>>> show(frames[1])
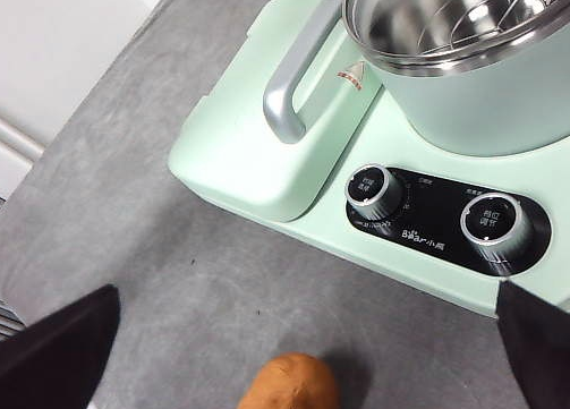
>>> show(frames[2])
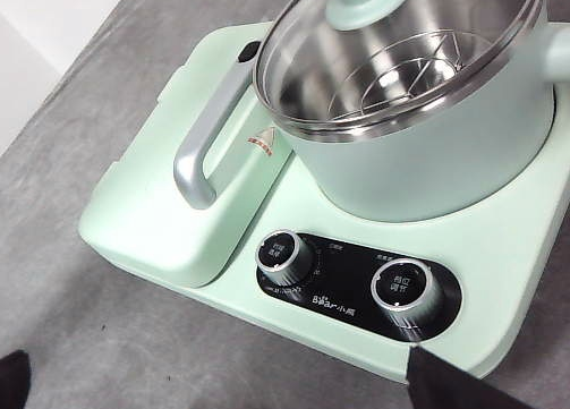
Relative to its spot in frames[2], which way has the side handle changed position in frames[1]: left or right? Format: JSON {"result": "right"}
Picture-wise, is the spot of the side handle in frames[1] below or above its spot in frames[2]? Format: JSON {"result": "above"}
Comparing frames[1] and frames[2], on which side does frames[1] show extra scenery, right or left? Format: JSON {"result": "left"}
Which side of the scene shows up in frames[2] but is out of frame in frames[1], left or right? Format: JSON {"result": "right"}
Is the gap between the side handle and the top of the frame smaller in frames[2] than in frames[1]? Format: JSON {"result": "no"}
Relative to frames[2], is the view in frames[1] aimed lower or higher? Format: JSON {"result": "lower"}
